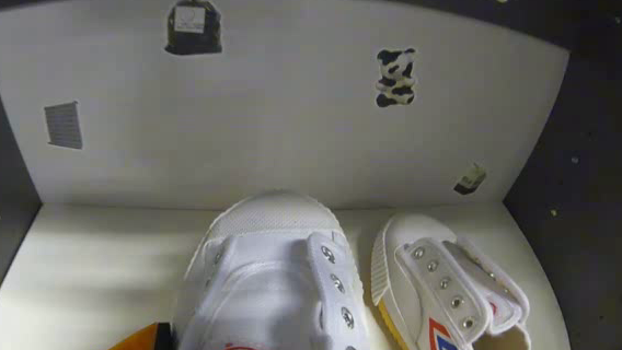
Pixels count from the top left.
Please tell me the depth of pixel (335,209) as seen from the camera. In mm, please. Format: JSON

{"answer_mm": 323}

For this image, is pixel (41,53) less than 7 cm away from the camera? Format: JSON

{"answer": false}

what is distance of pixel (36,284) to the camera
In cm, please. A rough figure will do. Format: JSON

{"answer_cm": 19}

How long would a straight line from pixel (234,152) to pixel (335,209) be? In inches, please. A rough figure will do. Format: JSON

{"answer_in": 5}

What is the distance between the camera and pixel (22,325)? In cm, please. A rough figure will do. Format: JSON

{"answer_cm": 16}

